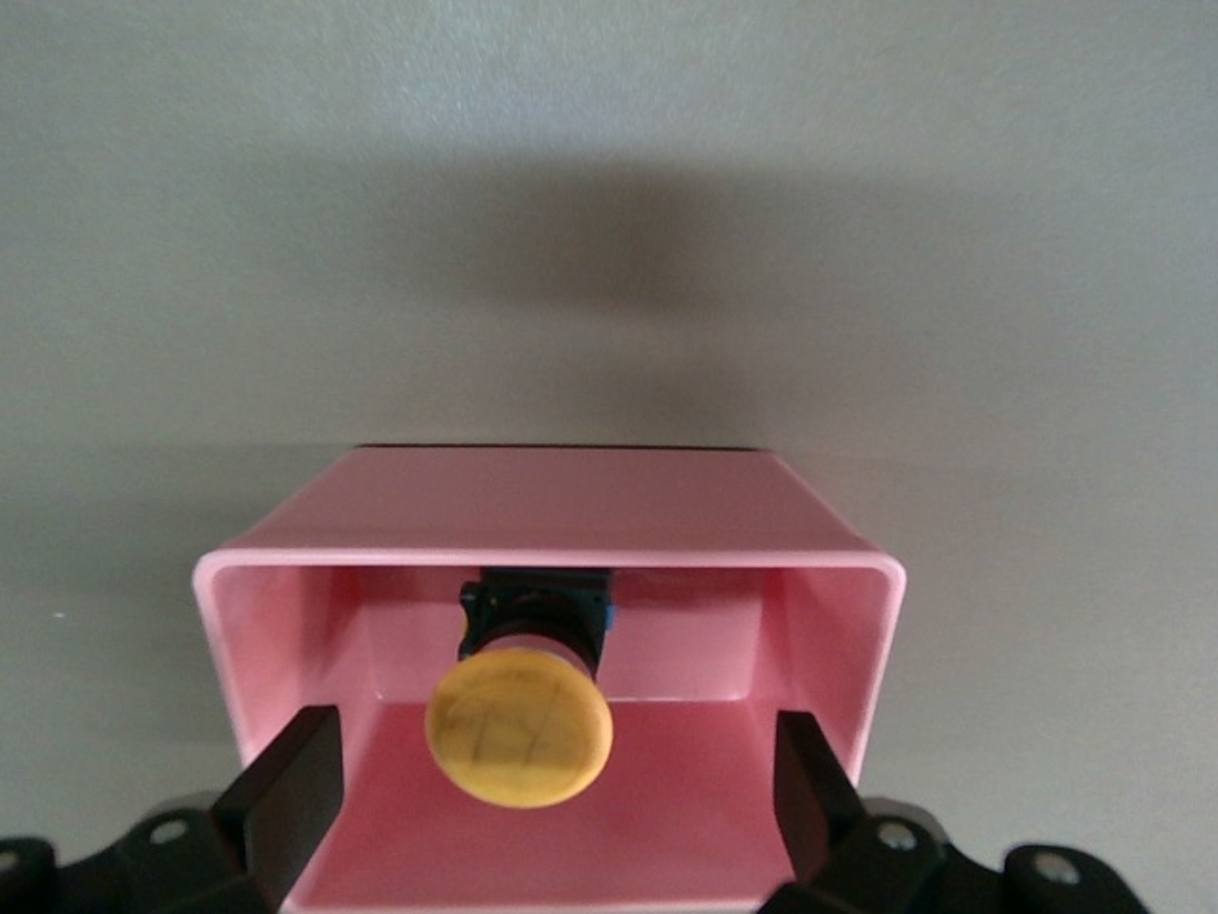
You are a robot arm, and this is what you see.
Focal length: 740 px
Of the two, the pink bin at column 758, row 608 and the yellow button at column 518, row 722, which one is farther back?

The pink bin

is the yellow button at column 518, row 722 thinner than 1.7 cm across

No

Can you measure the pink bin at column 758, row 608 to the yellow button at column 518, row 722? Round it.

Approximately 11 cm

